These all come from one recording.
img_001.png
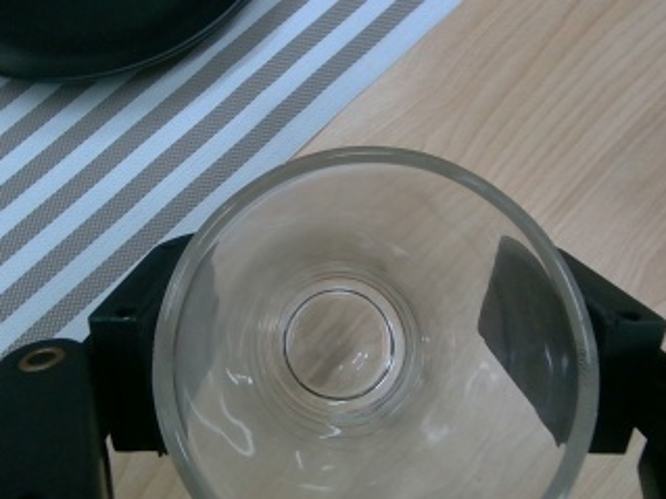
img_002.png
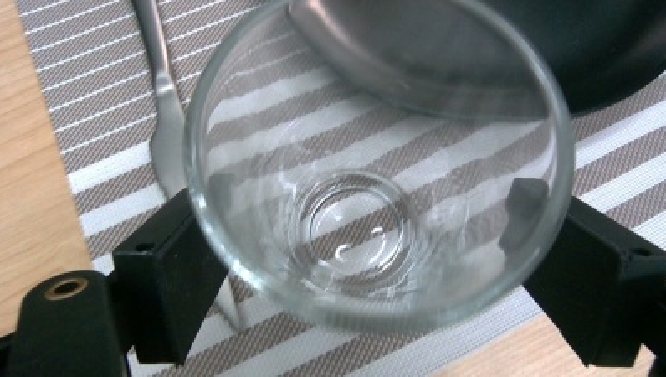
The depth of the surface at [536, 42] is eighteen centimetres.
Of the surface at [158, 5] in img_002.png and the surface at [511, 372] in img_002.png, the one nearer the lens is the surface at [511, 372] in img_002.png.
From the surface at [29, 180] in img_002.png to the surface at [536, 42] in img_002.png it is twenty-six centimetres.
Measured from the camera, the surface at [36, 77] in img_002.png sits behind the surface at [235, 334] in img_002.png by three centimetres.
